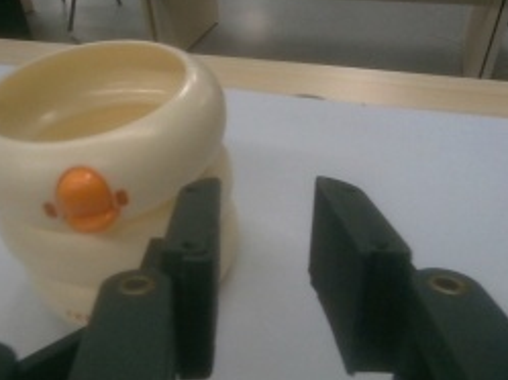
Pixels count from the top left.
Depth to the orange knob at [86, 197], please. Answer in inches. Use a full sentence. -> Looking through the camera, the orange knob at [86, 197] is about 5.4 in away.
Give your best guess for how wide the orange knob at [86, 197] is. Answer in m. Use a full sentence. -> Side to side, the width of the orange knob at [86, 197] is about 0.018 m.
